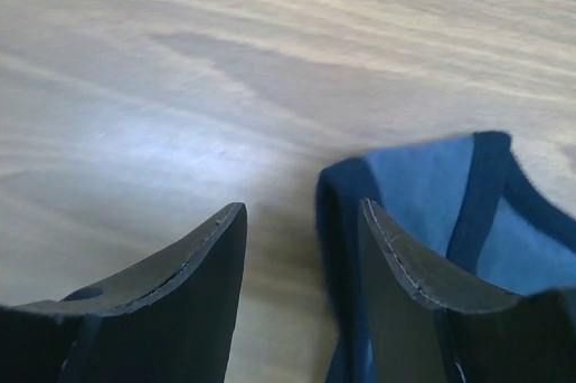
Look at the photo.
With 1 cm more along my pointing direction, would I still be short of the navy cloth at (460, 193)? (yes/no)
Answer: Yes.
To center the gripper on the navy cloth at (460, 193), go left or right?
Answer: Right.
